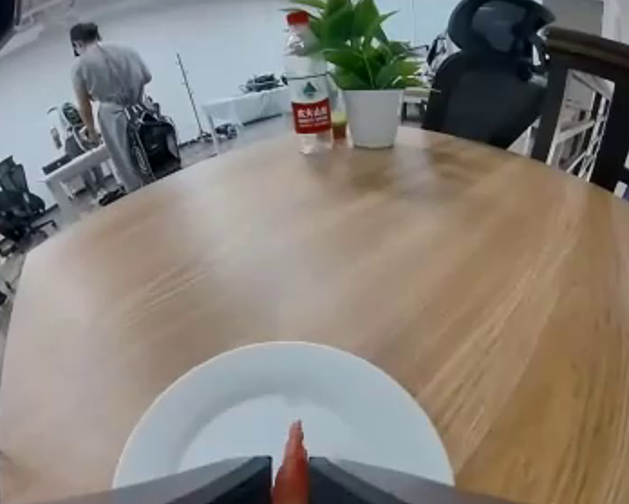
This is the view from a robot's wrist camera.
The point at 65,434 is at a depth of 12.4 cm.
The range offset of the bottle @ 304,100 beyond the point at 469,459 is 35.3 cm.
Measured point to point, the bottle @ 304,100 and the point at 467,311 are 42.3 cm apart.
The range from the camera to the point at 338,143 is 56.9 cm.
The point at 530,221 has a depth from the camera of 29.6 cm.
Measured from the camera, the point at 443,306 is 20.0 cm away.
